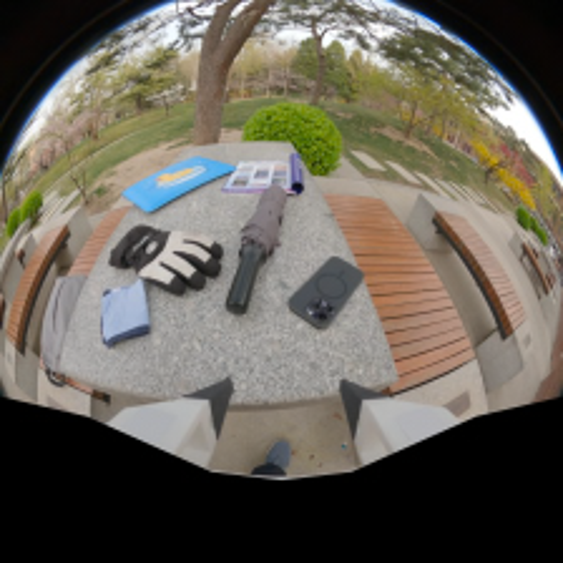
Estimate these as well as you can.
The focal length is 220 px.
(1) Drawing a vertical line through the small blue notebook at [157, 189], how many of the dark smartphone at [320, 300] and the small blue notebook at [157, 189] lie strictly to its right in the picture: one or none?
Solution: One.
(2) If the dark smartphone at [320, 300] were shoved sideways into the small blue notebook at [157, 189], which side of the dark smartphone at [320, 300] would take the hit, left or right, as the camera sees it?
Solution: Left.
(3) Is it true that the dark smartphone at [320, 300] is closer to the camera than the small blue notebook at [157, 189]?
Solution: Yes.
